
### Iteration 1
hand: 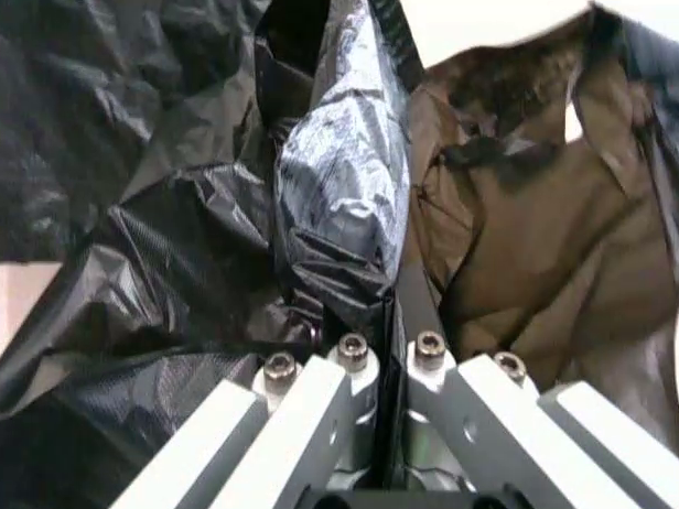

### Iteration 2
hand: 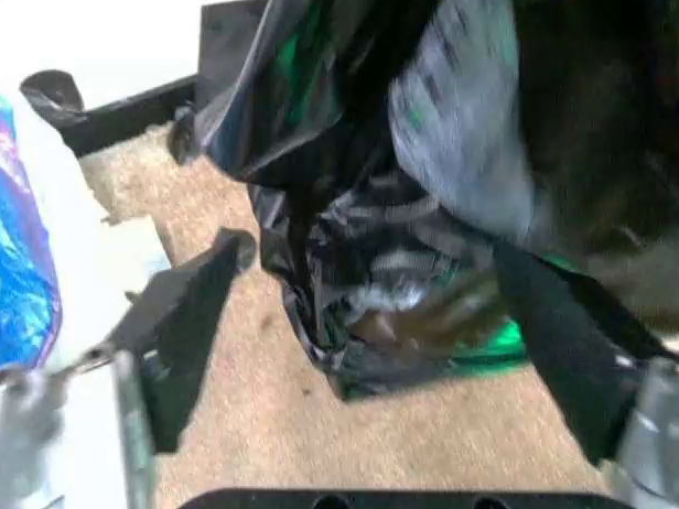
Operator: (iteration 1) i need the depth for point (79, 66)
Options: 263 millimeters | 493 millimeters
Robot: 263 millimeters
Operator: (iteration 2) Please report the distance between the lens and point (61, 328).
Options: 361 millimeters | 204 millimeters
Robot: 361 millimeters
